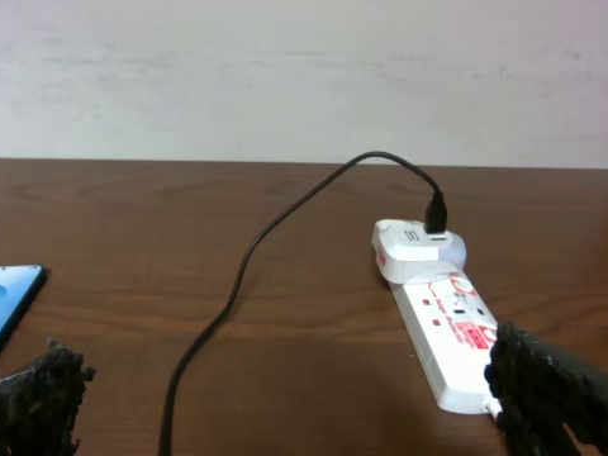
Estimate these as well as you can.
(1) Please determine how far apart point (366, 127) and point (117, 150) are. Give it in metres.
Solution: 0.366
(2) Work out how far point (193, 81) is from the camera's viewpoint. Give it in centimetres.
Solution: 54.3
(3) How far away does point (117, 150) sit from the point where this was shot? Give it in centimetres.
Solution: 58.4
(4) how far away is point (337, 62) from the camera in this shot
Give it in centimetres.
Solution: 54.7
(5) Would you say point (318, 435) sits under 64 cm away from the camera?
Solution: yes
